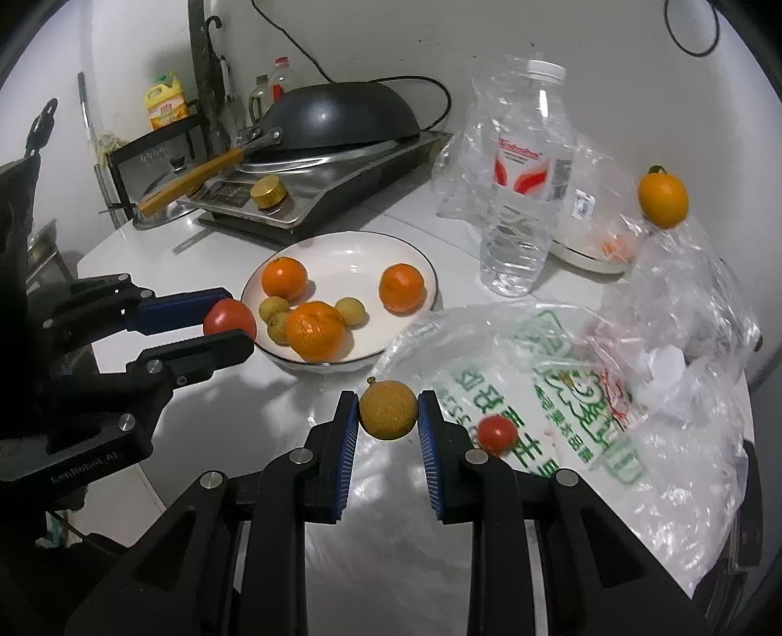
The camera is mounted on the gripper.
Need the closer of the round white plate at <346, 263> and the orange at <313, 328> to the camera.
orange
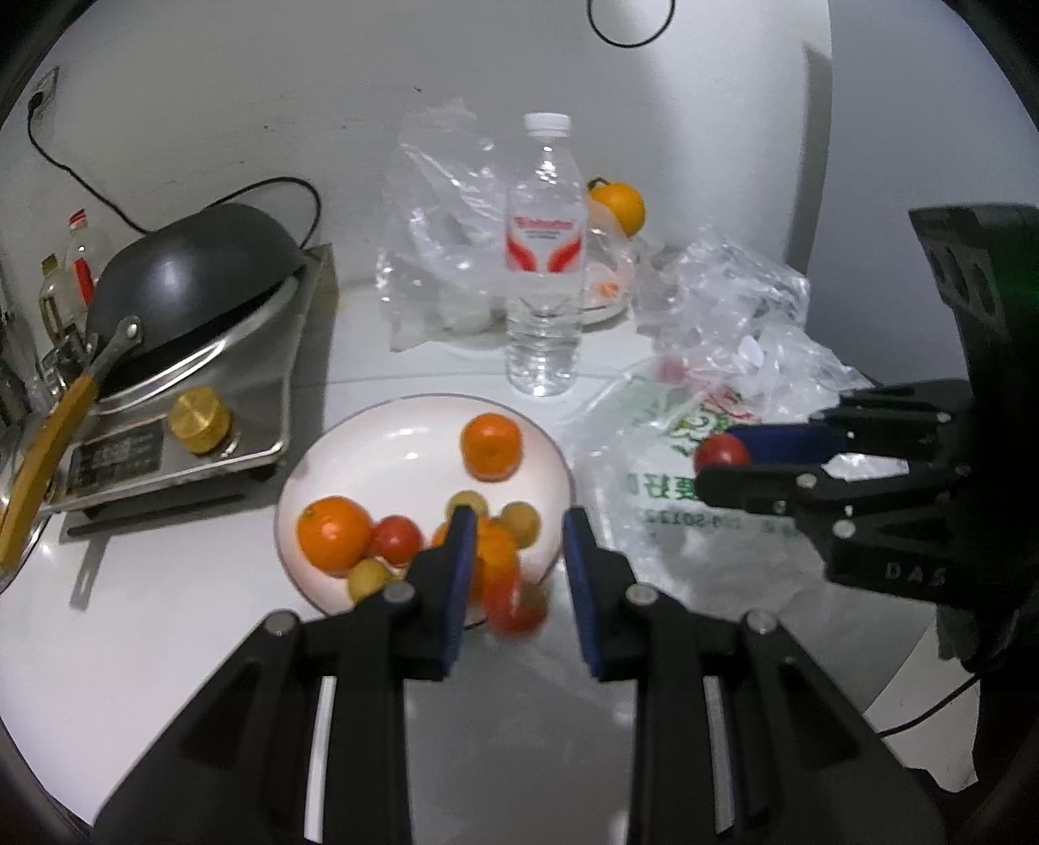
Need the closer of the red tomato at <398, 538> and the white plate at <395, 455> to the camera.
red tomato
